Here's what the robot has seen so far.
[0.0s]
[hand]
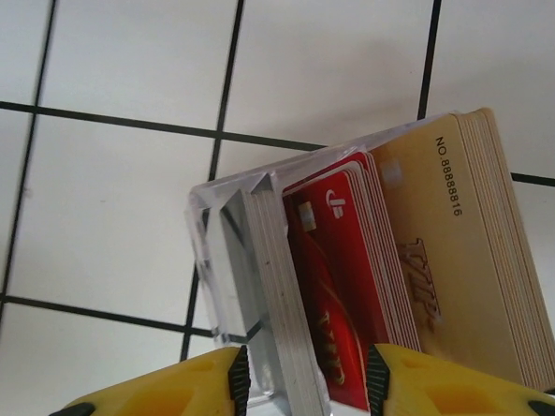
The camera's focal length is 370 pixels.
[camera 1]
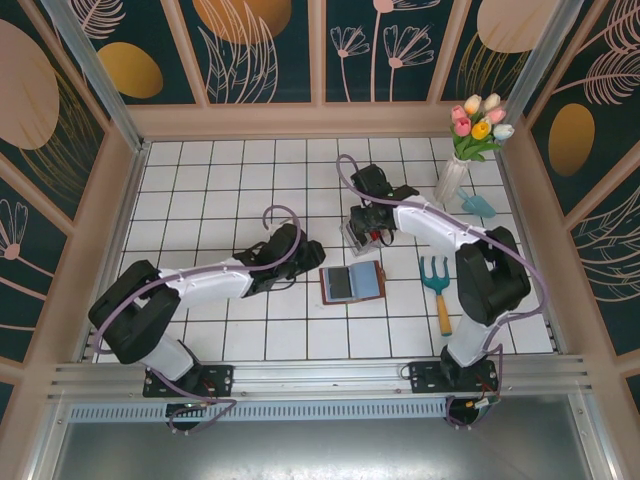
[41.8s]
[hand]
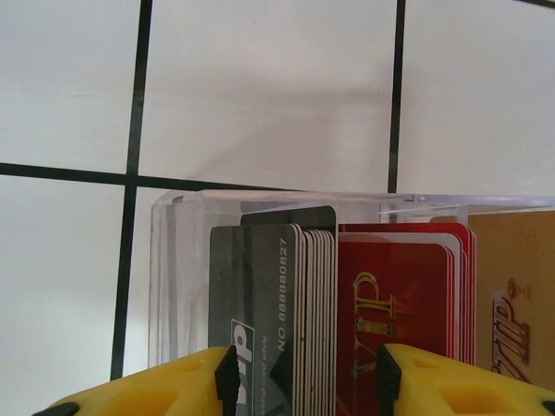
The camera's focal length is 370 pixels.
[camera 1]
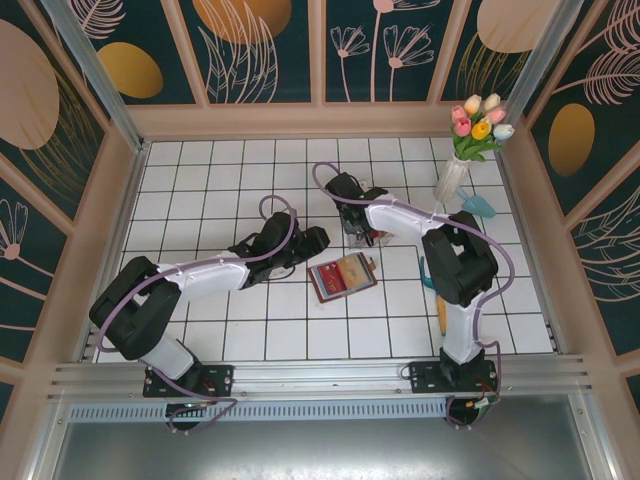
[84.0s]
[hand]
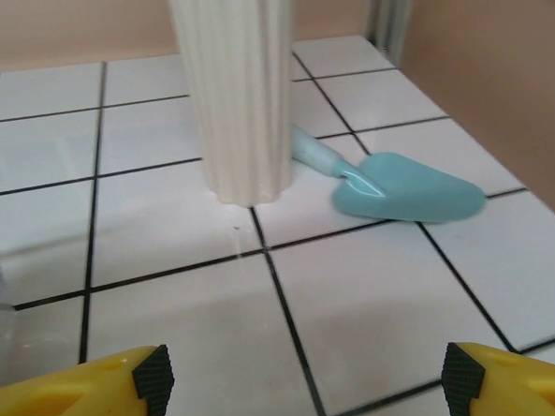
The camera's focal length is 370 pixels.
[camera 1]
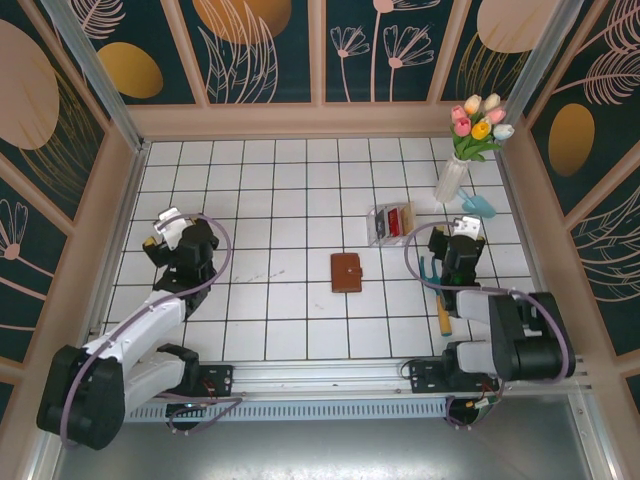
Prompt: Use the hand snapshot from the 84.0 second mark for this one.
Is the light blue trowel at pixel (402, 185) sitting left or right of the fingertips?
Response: right

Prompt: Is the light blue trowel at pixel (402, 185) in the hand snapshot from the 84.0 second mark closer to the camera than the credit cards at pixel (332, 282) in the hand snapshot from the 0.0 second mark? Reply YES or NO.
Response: NO

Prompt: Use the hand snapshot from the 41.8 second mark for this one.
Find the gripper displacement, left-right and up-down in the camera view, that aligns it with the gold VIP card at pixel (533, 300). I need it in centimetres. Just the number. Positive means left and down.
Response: -5.7, -1.5

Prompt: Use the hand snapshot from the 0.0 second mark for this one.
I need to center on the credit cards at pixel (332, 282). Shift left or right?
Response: right

